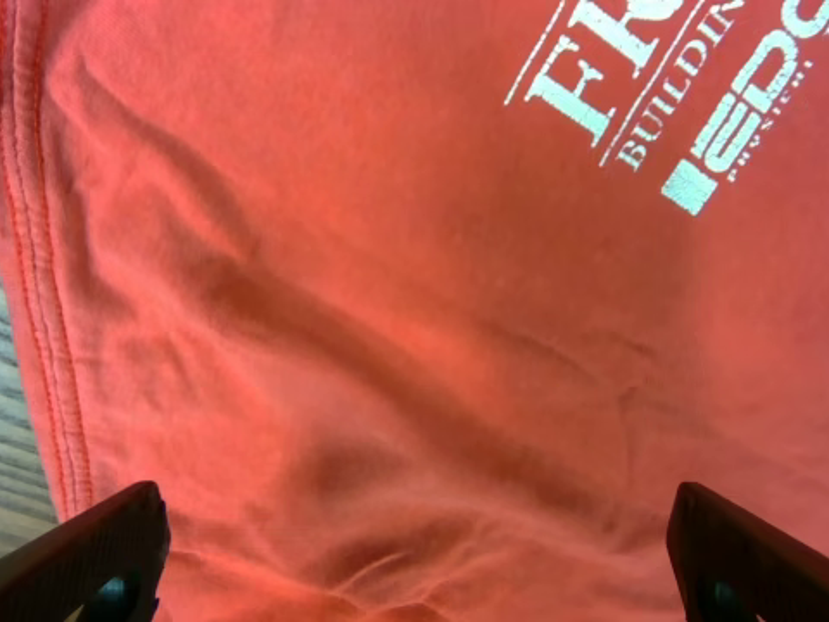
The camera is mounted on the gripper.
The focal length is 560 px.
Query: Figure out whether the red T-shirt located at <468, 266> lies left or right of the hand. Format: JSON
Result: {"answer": "right"}
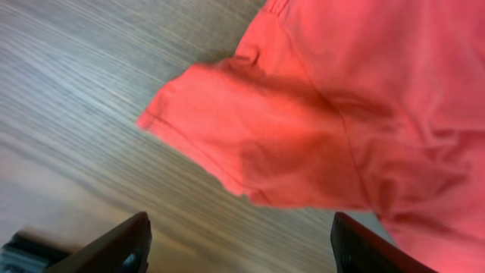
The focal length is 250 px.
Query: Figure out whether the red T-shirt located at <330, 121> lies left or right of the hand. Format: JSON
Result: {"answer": "right"}
